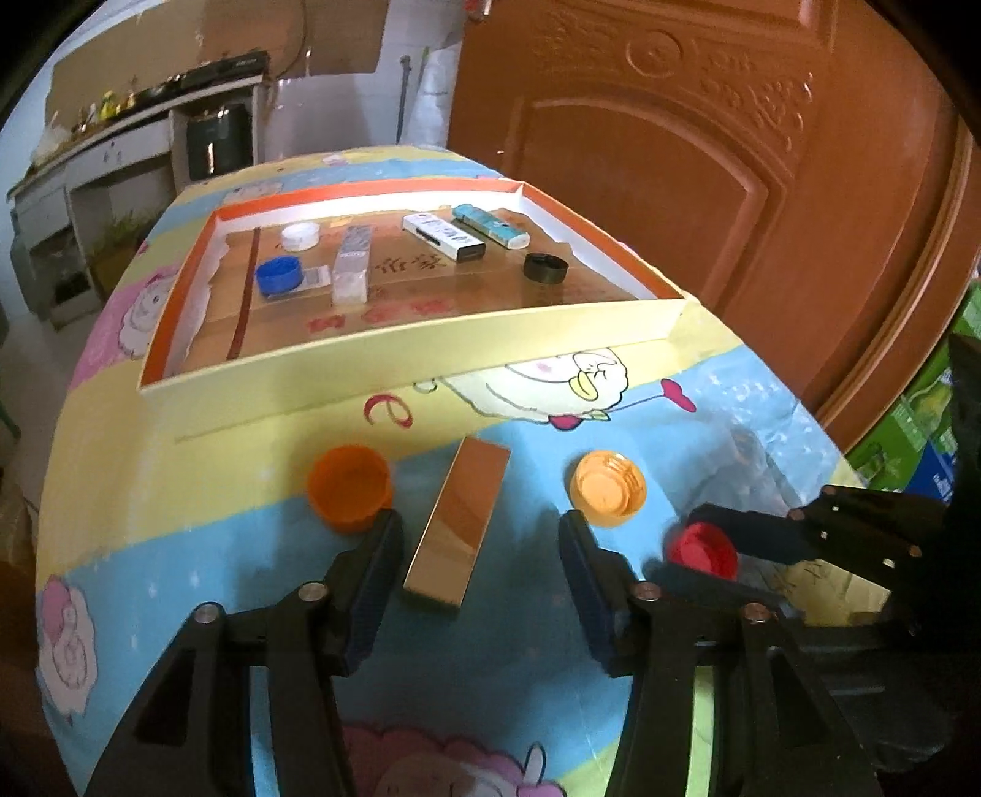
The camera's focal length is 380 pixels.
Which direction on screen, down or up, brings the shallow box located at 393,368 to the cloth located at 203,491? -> Down
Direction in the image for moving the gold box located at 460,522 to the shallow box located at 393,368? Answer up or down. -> Up
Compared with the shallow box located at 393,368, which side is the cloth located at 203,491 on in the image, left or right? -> Left
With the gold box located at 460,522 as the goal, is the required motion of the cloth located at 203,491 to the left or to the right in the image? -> Right
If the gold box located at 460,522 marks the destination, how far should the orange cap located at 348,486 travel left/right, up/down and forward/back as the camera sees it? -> Right 4.1 centimetres, down 0.8 centimetres, back 1.2 centimetres
